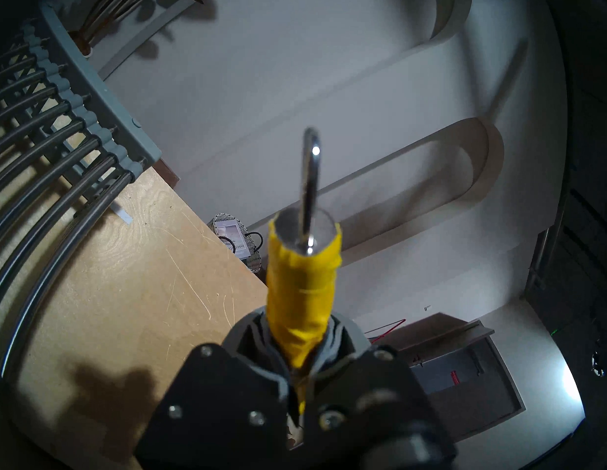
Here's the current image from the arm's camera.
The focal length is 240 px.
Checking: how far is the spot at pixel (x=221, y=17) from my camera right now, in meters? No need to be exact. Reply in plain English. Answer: The spot at pixel (x=221, y=17) lies at roughly 1.09 meters from the camera.
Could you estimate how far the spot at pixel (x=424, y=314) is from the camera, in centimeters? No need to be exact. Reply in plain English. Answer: In camera coordinates, the spot at pixel (x=424, y=314) has a depth of 320 centimeters.
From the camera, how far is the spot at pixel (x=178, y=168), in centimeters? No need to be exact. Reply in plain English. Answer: In this image, the depth of the spot at pixel (x=178, y=168) is roughly 159 centimeters.
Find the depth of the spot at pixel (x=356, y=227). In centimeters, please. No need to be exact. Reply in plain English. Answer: From where the picture was taken, the spot at pixel (x=356, y=227) is about 208 centimeters away.
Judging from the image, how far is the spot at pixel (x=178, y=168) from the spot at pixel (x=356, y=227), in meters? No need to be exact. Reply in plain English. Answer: Going straight from the spot at pixel (x=178, y=168) to the spot at pixel (x=356, y=227) covers 1.47 meters.
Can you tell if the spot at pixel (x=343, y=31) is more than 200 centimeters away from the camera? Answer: nope
